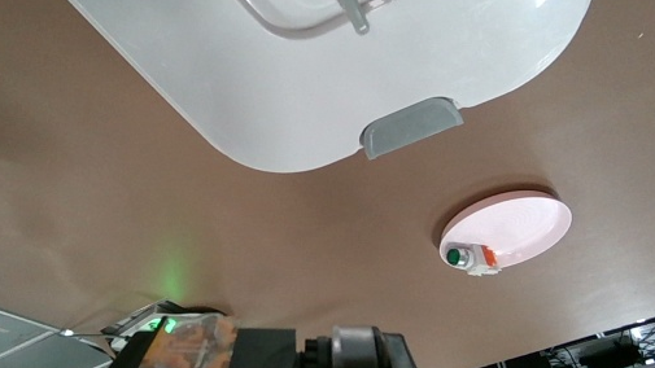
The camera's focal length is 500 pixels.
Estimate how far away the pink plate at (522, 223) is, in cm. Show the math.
True size ≈ 17.9 cm
Edge pixels: (440, 251), (568, 208)
Size in the image = √((568 - 440)² + (251 - 208)²) = 135 px
Depth = focal length × true size / size in the image = 500 × 17.9 / 135 = 66.3 cm
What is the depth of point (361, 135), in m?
0.33
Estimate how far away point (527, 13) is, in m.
0.26
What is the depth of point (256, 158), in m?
0.33
